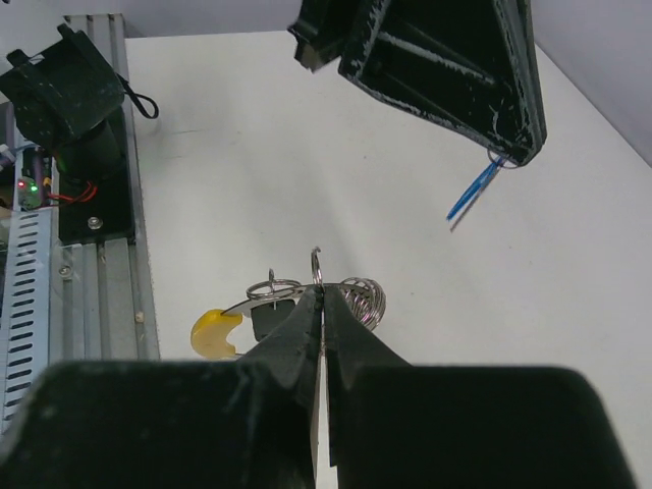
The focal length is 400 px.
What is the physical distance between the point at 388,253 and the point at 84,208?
328 millimetres

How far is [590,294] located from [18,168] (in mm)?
662

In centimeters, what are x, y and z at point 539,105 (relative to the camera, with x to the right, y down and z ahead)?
(8.3, -5.5, 15.4)

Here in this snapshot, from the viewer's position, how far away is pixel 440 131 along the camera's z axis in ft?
1.835

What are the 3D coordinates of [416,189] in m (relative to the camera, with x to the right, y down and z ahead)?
(0.111, -0.072, 0.496)

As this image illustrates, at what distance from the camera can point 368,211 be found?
0.468 m

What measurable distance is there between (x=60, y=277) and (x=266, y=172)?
0.789ft

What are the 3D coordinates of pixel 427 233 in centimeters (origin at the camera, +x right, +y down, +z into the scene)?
(11.6, -1.6, 46.2)

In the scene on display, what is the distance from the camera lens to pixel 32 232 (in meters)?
0.399

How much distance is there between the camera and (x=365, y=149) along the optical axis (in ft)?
1.708

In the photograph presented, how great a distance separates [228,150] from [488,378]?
49.3 cm

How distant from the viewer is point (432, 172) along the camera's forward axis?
51.6cm

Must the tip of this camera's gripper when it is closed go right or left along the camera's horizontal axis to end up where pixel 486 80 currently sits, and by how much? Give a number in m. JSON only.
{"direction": "right", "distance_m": 0.061}

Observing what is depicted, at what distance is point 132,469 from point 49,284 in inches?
16.75

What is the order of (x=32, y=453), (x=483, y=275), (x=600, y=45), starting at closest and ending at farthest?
(x=32, y=453), (x=483, y=275), (x=600, y=45)

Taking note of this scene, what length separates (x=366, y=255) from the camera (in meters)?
0.435

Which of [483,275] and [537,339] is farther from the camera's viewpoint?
[483,275]

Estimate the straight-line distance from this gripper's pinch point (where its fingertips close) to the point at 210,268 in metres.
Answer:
0.279

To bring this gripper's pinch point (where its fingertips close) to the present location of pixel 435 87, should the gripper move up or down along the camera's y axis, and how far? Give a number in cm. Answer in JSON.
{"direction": "up", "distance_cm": 8.2}

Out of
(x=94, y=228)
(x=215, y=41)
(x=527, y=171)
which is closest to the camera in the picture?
(x=94, y=228)

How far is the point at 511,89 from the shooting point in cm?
14.5

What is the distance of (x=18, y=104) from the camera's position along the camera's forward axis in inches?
13.10

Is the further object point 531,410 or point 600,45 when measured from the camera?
point 600,45

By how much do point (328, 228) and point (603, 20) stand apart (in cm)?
59.0

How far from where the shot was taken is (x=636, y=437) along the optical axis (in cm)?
37.0

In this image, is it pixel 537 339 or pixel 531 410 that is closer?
pixel 531 410

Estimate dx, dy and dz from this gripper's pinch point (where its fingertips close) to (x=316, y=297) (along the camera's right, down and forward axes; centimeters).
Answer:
(-0.2, -0.1, -2.1)
